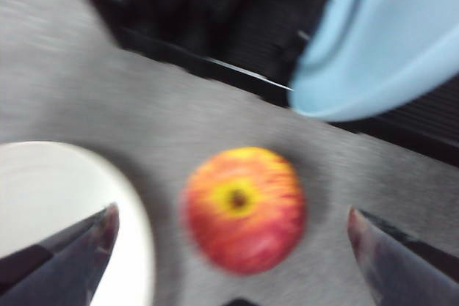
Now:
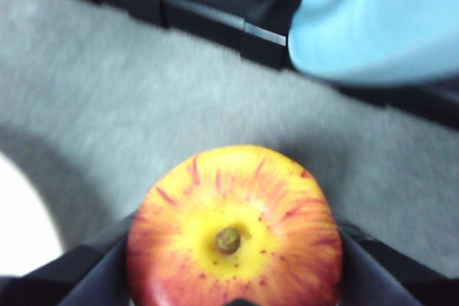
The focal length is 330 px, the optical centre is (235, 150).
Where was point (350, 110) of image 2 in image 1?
[334, 136]
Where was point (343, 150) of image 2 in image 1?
[328, 163]
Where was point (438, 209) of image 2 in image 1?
[393, 204]
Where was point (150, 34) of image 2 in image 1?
[199, 84]
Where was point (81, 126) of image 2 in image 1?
[152, 145]
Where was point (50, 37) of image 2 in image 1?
[131, 85]
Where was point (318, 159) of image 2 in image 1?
[311, 169]
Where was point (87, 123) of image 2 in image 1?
[156, 143]
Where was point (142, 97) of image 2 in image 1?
[193, 126]
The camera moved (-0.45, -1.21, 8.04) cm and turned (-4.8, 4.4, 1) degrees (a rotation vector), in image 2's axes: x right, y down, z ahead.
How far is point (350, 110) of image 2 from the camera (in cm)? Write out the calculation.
In image 1: (334, 136)
Lens distortion: small
Without the rotation = (334, 136) rotated by (4.8, -4.4, -1) degrees = (307, 107)
Shift in x = 307 - 350 = -43 px
Pixels from centre = 307 - 235 = 72 px
Depth = (focal length * move right - pixels from centre * move ahead) / shift = (330 * (-0.45) - 72 * 8.04) / (-43) = (-148.5 - 578.88) / (-43) = -727.38 / (-43) = 16.9 cm
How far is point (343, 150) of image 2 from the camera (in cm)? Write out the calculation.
In image 1: (328, 163)
Lens distortion: small
Without the rotation = (328, 163) rotated by (4.8, -4.4, -1) degrees = (301, 134)
Shift in x = 301 - 343 = -42 px
Pixels from centre = 301 - 235 = 66 px
Depth = (focal length * move right - pixels from centre * move ahead) / shift = (330 * (-0.45) - 66 * 8.04) / (-42) = (-148.5 - 530.64) / (-42) = -679.14 / (-42) = 16.2 cm
